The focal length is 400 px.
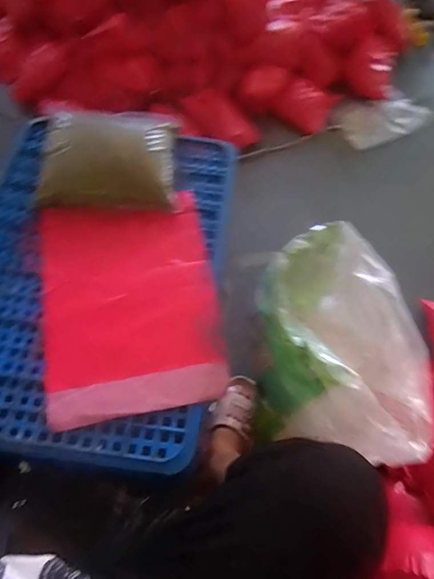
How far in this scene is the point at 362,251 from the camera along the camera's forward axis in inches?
25.31

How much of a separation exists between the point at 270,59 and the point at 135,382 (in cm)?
108.0

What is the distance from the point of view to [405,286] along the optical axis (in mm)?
1677

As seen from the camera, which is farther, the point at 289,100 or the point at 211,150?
the point at 289,100

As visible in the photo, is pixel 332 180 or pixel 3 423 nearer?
pixel 3 423

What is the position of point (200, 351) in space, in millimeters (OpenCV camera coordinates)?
(-25, 93, 600)

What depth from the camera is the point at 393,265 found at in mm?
1675

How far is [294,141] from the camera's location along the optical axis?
1.216 meters

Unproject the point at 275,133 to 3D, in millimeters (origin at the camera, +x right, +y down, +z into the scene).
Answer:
(180, -478, 1227)

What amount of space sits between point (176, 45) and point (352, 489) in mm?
1127

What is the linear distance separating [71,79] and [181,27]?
1.078ft

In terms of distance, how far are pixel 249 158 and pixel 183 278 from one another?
2.129 feet

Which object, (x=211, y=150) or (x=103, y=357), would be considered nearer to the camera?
(x=103, y=357)

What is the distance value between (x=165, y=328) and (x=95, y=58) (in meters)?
0.810

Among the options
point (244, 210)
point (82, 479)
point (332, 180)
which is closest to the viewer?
point (82, 479)

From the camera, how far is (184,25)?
1.073 meters

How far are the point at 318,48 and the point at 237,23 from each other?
26.2 centimetres

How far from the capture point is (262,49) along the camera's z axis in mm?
1166

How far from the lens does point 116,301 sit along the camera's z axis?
59.4 cm

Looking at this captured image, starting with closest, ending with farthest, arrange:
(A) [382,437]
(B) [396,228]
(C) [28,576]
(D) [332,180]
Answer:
1. (C) [28,576]
2. (A) [382,437]
3. (D) [332,180]
4. (B) [396,228]

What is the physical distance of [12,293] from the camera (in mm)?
591

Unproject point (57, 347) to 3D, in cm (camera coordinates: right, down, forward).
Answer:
(-22.1, 8.1, 55.5)

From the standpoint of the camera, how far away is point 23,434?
505 mm
